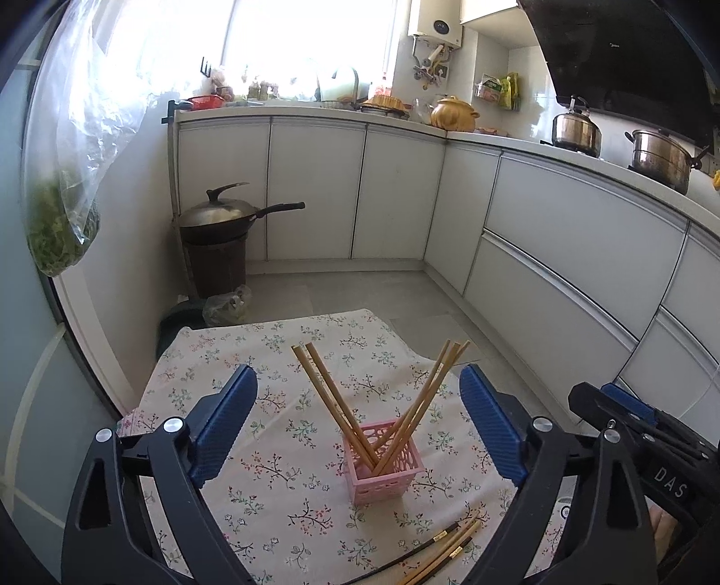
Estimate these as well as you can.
The point at (x=573, y=184) is farther from the camera than the point at (x=197, y=380) by 17 cm.
The point at (x=367, y=115) sits 100 cm from the camera.
Of the point at (x=377, y=370) and the point at (x=320, y=488), the more distant from the viewpoint is the point at (x=377, y=370).
The estimated distance from the point at (x=448, y=218) to the point at (x=367, y=115) is 60 cm.
